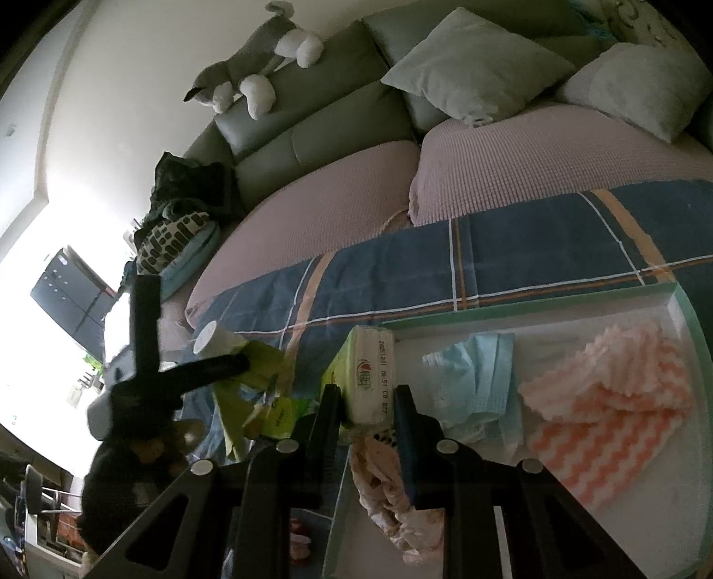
farther target (the spot at pixel (x=442, y=305), the spot at pixel (x=492, y=200)) ... the spot at pixel (x=492, y=200)
depth diff the spot at pixel (x=130, y=232) - the spot at pixel (x=534, y=461) ... 157 cm
true distance the spot at pixel (x=535, y=334) to the spot at pixel (x=442, y=305) ... 10 cm
the spot at pixel (x=551, y=129) camera range ... 39 cm
direct distance the spot at pixel (x=365, y=359)–the spot at pixel (x=534, y=461) ... 8 cm
the spot at pixel (x=365, y=359) depth estimate ... 12 cm
the spot at pixel (x=535, y=334) camera range ... 20 cm
